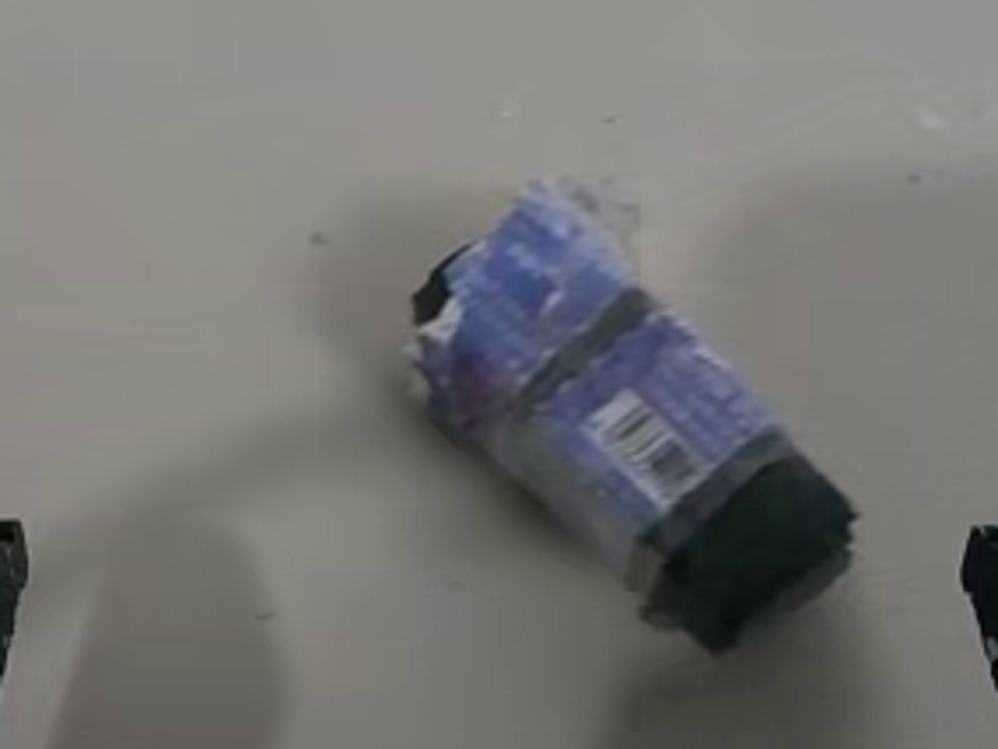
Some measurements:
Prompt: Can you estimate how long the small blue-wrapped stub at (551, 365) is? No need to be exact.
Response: ~4 centimetres

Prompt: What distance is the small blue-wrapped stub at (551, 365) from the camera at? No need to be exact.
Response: ~11 centimetres

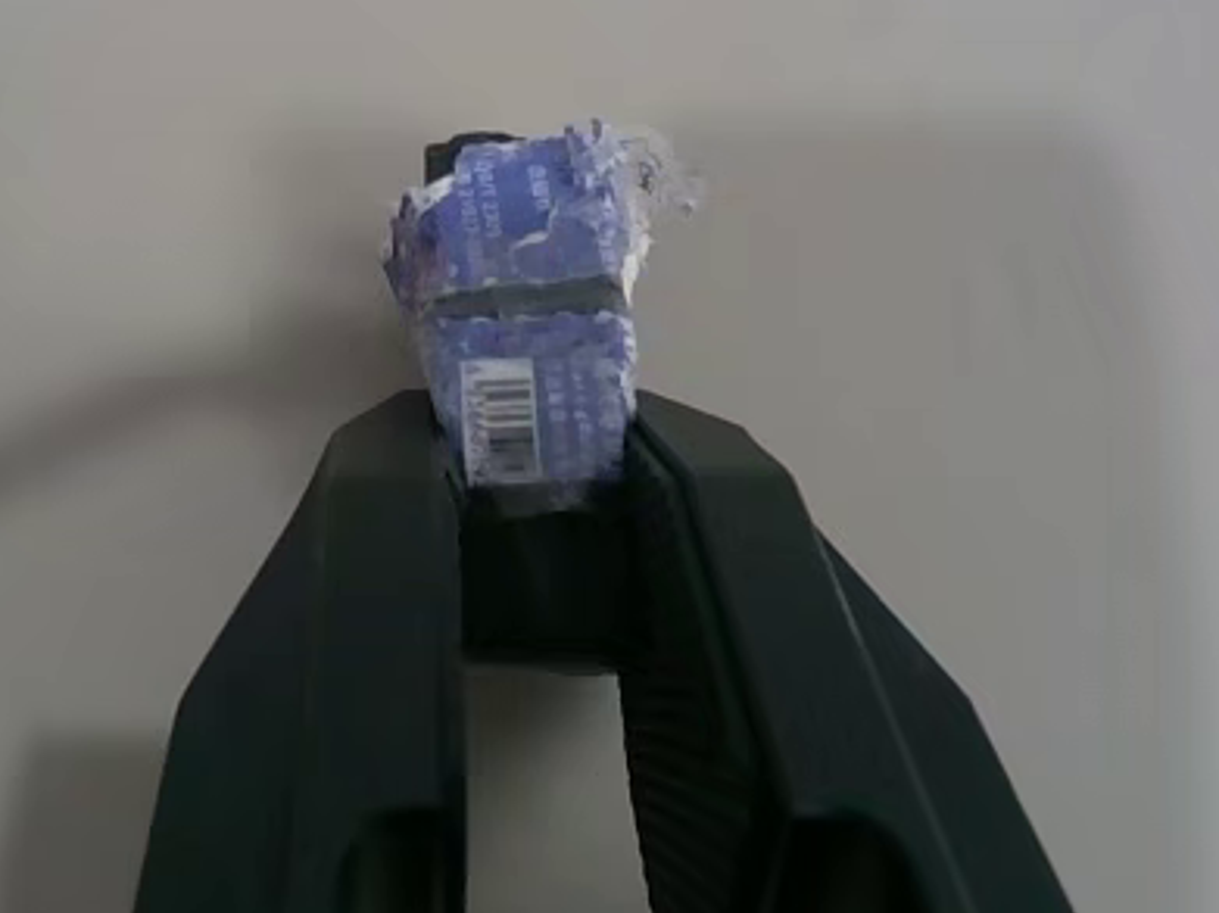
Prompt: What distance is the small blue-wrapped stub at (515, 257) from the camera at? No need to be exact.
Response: ~9 centimetres

